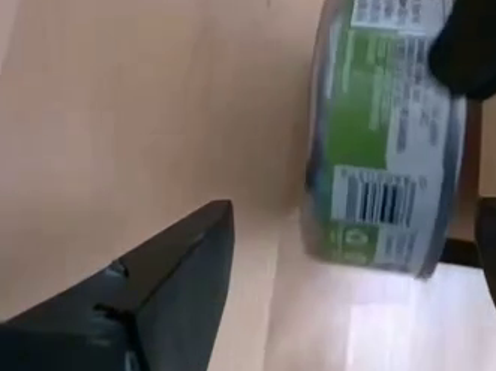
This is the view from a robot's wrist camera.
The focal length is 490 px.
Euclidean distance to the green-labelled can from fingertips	0.9 inches
